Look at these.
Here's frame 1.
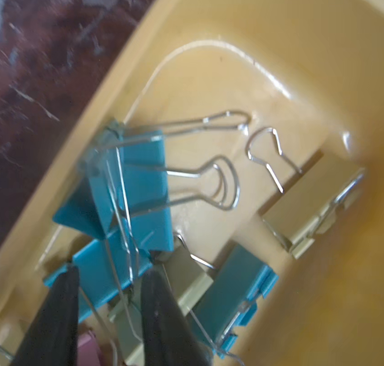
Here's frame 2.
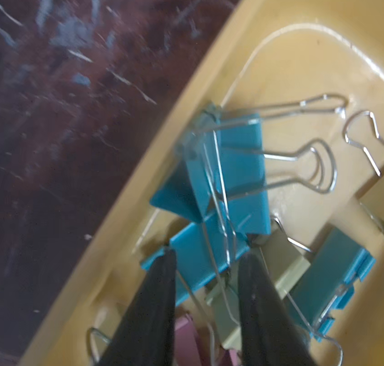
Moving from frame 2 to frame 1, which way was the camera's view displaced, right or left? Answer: right
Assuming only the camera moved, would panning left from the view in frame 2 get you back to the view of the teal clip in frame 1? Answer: no
